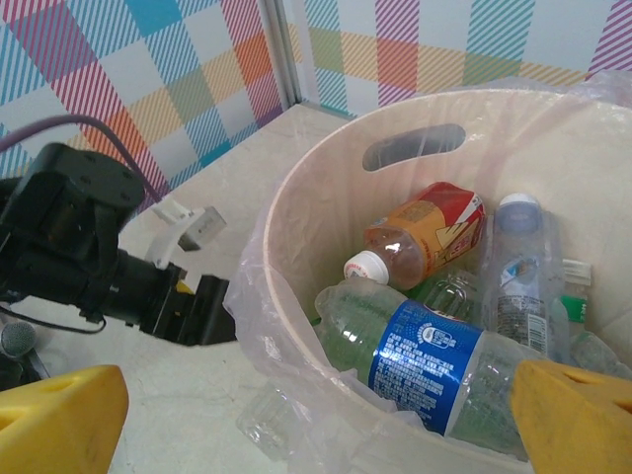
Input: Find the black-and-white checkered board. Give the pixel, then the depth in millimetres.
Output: no black-and-white checkered board visible
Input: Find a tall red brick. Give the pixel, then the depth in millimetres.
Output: no tall red brick visible
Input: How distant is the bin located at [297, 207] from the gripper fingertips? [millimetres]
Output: 191 mm
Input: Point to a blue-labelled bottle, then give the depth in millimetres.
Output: [434, 360], 179 mm
